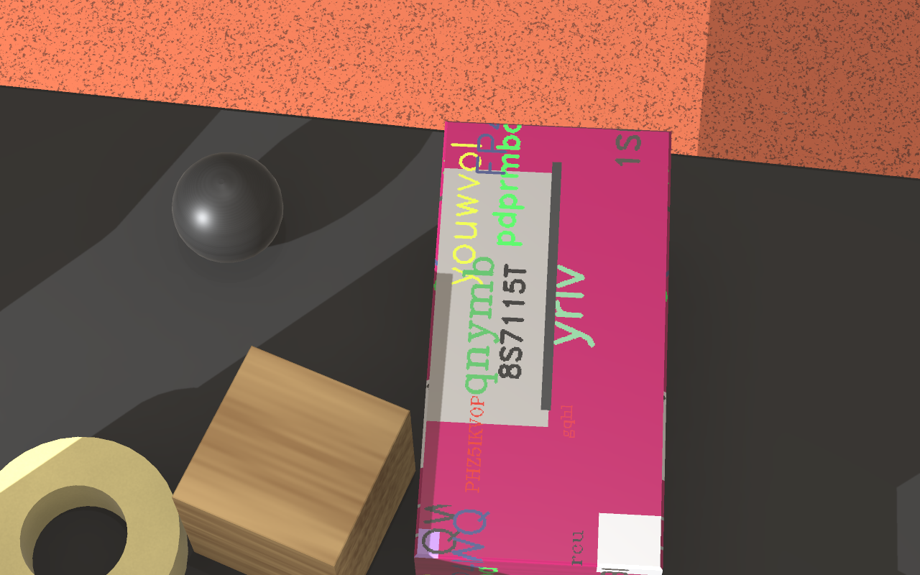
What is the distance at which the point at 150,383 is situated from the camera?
67.0cm

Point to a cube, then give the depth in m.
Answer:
(295,473), 0.602 m

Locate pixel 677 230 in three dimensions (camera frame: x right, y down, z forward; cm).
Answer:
(7.1, -1.9, 69.0)

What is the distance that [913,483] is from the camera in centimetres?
65.2

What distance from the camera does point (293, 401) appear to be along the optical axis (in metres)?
0.611

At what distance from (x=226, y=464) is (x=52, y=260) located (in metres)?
0.123

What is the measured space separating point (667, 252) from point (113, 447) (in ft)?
0.585

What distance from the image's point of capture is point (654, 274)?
1.970 ft

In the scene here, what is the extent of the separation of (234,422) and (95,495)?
61 millimetres

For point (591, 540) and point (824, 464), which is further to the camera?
point (824, 464)

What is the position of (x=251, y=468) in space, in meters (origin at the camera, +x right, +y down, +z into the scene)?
(-0.060, 0.052, 0.603)

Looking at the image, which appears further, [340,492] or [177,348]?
[177,348]

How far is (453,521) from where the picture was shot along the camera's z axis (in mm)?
570

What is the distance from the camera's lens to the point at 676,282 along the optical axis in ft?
2.238

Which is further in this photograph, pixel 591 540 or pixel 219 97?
pixel 219 97

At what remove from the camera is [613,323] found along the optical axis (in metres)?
0.594

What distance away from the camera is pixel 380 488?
61.2 cm

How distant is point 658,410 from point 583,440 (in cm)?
2.3
